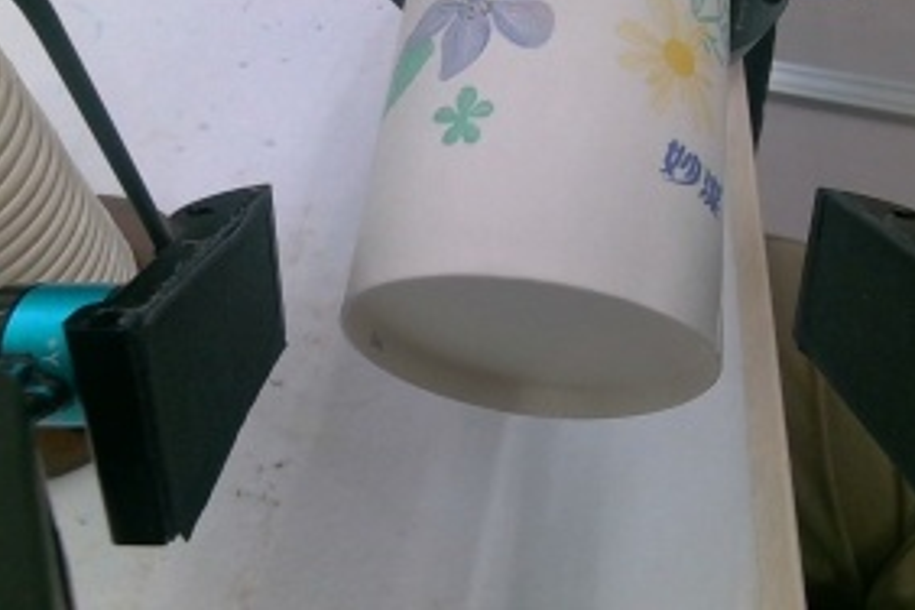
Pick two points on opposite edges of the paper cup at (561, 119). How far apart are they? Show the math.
Actual size ~ 4.9 cm
Endpoints: (388, 110), (722, 129)
Size in the image = sqrt((722 - 388)**2 + (129 - 110)**2) = 335 px
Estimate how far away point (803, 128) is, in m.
1.079
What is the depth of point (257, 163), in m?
0.295
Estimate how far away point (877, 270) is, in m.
0.085
